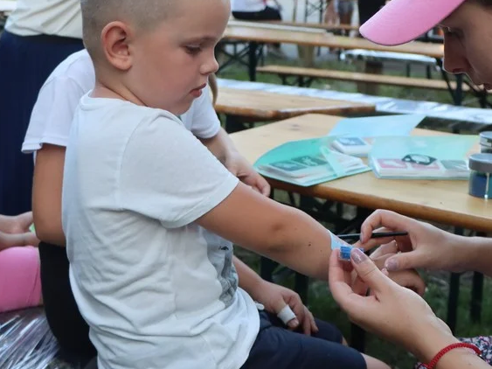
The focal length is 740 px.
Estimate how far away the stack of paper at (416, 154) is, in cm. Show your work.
Opposite edges: (368, 156), (468, 156)
Real size ≈ 33.0 cm
Apparent size = 468 - 368 = 100 px
Depth = focal length * real size / apparent size = 740 * 33.0 / 100 = 244.2 cm
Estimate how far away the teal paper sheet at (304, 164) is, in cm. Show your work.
Opposite edges: (253, 164), (370, 169)
Real size ≈ 37.7 cm
Apparent size = sqrt((370 - 253)^2 + (169 - 164)^2) = 117 px
Depth = focal length * real size / apparent size = 740 * 37.7 / 117 = 238.4 cm
